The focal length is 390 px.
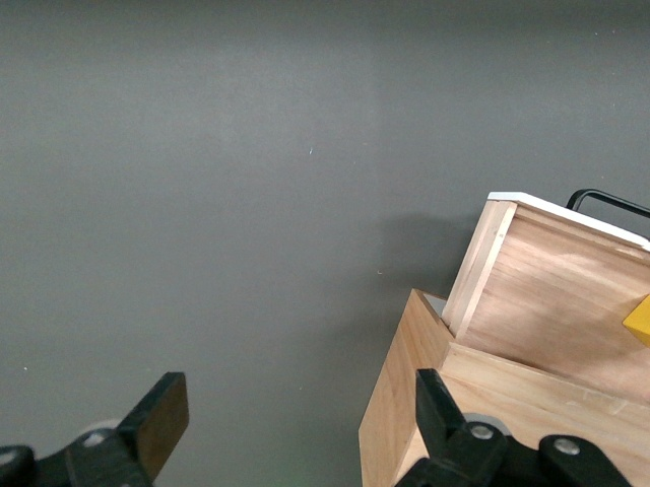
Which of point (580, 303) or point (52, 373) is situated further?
point (52, 373)

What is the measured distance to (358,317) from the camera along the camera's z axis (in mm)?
611

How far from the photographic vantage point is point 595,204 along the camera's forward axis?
0.562m

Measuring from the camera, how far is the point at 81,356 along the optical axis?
641 mm

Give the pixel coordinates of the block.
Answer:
(640,323)

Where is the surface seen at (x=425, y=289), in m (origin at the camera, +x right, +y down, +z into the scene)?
(0.147, 0.064, 0.599)

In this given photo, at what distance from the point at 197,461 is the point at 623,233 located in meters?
0.706

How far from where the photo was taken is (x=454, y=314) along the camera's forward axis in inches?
18.05

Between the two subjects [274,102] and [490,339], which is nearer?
[490,339]

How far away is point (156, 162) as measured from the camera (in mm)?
576

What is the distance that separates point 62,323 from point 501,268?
0.665 m

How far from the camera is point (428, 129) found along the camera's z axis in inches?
21.86

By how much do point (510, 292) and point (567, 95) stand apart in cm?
29.1

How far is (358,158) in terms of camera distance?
0.566m

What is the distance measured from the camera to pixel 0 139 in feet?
1.890

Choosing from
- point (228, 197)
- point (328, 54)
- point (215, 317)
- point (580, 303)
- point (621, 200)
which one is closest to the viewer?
point (621, 200)

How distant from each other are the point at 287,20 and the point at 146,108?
0.235m

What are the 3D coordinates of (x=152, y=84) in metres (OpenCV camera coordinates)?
(-0.249, -0.232, 0.555)
